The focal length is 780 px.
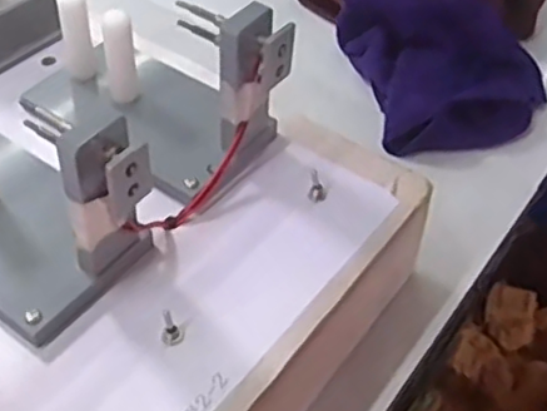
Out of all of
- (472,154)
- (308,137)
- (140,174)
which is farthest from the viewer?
(472,154)

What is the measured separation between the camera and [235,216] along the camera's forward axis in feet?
1.233

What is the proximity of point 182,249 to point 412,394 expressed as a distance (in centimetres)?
15.2

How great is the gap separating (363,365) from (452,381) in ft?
2.587

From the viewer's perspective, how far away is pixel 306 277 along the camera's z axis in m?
0.349

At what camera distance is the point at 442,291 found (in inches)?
17.62

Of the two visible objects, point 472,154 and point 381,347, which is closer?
point 381,347

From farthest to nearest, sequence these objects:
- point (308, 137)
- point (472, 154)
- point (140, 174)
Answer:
point (472, 154) > point (308, 137) > point (140, 174)

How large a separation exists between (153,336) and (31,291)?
0.055 meters

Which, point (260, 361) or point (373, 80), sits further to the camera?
point (373, 80)

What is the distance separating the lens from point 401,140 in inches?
19.99

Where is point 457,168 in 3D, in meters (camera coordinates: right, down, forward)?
(0.118, -0.024, 0.502)

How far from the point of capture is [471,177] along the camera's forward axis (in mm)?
498

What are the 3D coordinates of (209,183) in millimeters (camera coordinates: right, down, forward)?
(-31, -11, 379)

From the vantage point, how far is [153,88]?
0.424 meters

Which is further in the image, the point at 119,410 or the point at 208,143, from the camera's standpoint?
the point at 208,143

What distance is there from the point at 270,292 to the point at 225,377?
4.4 cm

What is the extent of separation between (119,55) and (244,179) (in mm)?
89

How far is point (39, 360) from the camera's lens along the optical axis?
31.8 centimetres

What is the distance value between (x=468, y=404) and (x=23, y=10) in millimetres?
898

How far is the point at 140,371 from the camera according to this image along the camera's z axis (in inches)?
12.51

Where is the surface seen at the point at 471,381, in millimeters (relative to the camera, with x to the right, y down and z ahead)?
(282, 249, 1141)

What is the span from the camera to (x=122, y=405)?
30.7 cm
